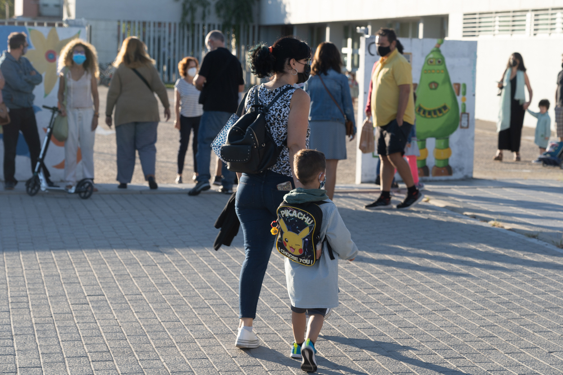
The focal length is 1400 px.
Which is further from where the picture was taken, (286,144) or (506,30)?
(506,30)

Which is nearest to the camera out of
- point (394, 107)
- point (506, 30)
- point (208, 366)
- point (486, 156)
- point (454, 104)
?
point (208, 366)

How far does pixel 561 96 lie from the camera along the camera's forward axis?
2469 cm

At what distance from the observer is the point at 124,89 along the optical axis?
17.9m

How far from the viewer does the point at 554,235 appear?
14.0 metres

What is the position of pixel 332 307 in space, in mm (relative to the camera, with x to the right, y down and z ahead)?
(273, 643, 7496)

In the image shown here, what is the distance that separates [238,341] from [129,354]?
2.11 feet

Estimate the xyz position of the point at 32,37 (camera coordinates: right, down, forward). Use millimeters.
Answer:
(-3360, -2027, 18844)

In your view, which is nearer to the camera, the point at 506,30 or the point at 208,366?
the point at 208,366

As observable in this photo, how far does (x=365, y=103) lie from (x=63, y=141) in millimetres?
4593

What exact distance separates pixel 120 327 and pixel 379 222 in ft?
22.6

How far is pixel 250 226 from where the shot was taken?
804cm

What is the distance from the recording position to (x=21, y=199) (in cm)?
1695

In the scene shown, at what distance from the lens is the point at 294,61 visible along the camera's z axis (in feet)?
25.8

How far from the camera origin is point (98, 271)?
36.4ft

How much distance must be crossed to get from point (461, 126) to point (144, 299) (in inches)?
471

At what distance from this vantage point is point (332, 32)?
218 feet

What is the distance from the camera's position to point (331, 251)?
24.8ft

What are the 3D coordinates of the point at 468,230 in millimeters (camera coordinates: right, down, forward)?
(1954, 454, 14625)

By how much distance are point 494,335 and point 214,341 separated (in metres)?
1.75

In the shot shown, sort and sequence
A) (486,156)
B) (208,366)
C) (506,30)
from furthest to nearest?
(506,30) → (486,156) → (208,366)

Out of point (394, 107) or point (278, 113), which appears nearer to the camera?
point (278, 113)

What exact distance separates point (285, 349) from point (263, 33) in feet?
238
